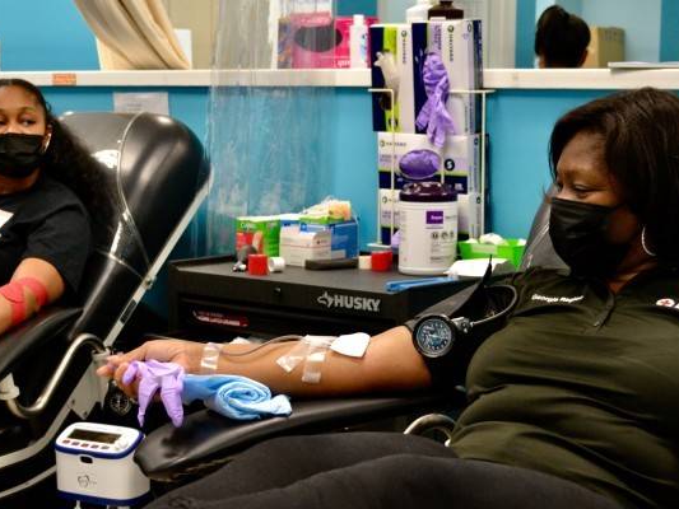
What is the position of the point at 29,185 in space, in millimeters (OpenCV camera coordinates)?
(-734, -165, 4359)

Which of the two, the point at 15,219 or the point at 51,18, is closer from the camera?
the point at 15,219

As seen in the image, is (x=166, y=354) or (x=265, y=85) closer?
(x=166, y=354)

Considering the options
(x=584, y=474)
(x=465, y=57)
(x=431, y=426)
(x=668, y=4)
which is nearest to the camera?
(x=584, y=474)

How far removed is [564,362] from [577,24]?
480 centimetres

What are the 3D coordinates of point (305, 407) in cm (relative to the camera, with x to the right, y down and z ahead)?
(-6, 25, 296)

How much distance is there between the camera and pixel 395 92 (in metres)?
4.31

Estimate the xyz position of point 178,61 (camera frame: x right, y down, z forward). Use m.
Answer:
(-0.46, -0.55, 5.28)

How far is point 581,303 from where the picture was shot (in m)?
2.94

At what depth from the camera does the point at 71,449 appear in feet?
11.7

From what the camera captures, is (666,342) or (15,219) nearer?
(666,342)

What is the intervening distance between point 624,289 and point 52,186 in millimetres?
1850

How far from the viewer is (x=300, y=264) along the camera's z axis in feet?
14.0

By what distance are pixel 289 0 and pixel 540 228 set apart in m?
1.40

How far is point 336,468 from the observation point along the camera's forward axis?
97.2 inches

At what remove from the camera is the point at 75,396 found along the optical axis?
13.2 ft

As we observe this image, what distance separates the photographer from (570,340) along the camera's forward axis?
111 inches

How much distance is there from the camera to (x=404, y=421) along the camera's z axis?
3.55 meters

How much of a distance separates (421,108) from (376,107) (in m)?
0.22

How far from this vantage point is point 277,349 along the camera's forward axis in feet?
10.7

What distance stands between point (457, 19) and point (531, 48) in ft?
10.5

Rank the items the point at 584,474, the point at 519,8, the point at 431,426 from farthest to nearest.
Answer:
the point at 519,8
the point at 431,426
the point at 584,474

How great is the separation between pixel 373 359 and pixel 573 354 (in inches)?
18.6
